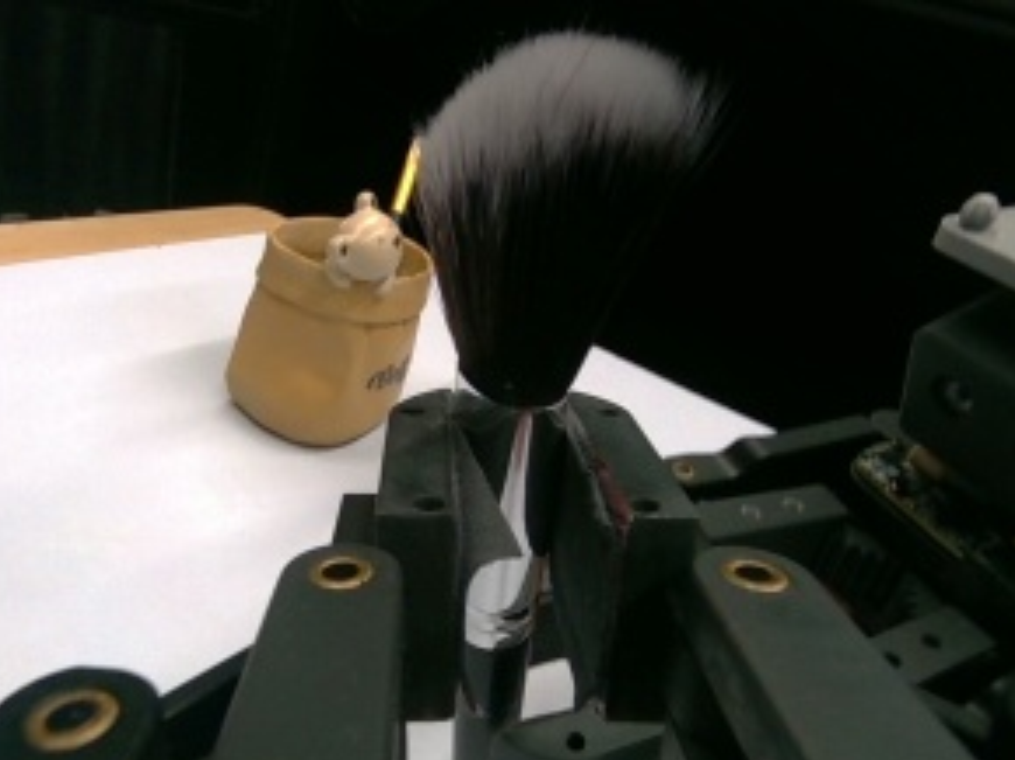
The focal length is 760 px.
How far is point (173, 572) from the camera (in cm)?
24.6
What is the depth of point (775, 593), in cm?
6.8
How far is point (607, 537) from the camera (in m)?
0.08
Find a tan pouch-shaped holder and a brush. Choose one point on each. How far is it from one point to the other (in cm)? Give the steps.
Tan pouch-shaped holder: at (327, 337), depth ≈ 30.4 cm
Brush: at (565, 141), depth ≈ 7.2 cm
Offset across the image ≈ 5.4 cm
Depth offset = 30.4 - 7.2 = 23.2 cm
Straight-line distance = √(offset across the image² + depth offset²) = √(5.4² + 23.2²) = 23.8 cm
